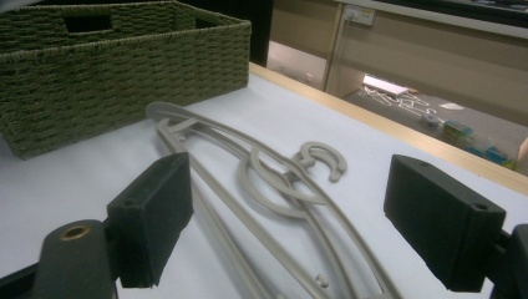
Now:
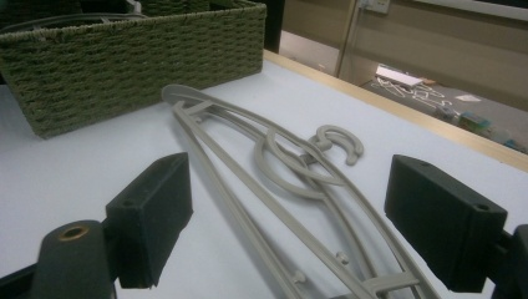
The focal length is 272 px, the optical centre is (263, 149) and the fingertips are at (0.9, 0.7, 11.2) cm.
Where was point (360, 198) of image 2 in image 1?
[342, 217]
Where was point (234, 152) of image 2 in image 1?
[218, 171]
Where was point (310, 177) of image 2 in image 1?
[293, 196]
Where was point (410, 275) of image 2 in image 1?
[389, 296]
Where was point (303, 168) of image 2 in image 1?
[285, 187]
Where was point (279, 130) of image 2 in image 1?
[263, 147]
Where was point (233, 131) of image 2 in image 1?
[218, 148]
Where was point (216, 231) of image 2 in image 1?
[198, 253]
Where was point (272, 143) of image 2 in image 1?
[255, 162]
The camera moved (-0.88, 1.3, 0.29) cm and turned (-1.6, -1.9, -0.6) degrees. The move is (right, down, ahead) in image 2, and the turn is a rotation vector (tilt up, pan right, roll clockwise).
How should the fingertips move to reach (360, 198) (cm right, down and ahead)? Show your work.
Match in image 1: (342, 217)
Lens distortion: small
Corrected for the turn = (342, 217) rotated by (1.6, 1.9, 0.6) degrees = (351, 211)
Disparity in y = 211 − 198 = 13 px
Pixels from centre = 211 − 149 = 62 px
Depth = (focal length × move down − pixels from centre × move ahead) / disparity = (272 × 1.3 − 62 × 0.29) / 13 = (353.6 − 17.98) / 13 = 335.62 / 13 = 25.8 cm
Right of the camera = (x − centre x) × depth / focal length = (360 − 263) × 25.8 / 272 = 9.2 cm
Down from the camera = (y − centre y) × depth / focal length = (198 − 149) × 25.8 / 272 = 4.6 cm
Offset = (right, down, depth) − fingertips = (9.2, 4.6, 25.8) − (0.9, 0.7, 11.2) = (8.3, 3.9, 14.6) cm
Is that point where the fingertips would close? no
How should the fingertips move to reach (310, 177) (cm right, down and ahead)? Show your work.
Match in image 1: (293, 196)
Lens distortion: small
Corrected for the turn = (293, 196) rotated by (1.6, 1.9, 0.6) degrees = (302, 189)
Disparity in y = 189 − 177 = 12 px
Pixels from centre = 189 − 149 = 40 px
Depth = (focal length × move down − pixels from centre × move ahead) / disparity = (272 × 1.3 − 40 × 0.29) / 12 = (353.6 − 11.6) / 12 = 342 / 12 = 28.5 cm
Right of the camera = (x − centre x) × depth / focal length = (310 − 263) × 28.5 / 272 = 4.9 cm
Down from the camera = (y − centre y) × depth / focal length = (177 − 149) × 28.5 / 272 = 2.9 cm
Offset = (right, down, depth) − fingertips = (4.9, 2.9, 28.5) − (0.9, 0.7, 11.2) = (4.0, 2.2, 17.3) cm
Is that point where the fingertips would close? no
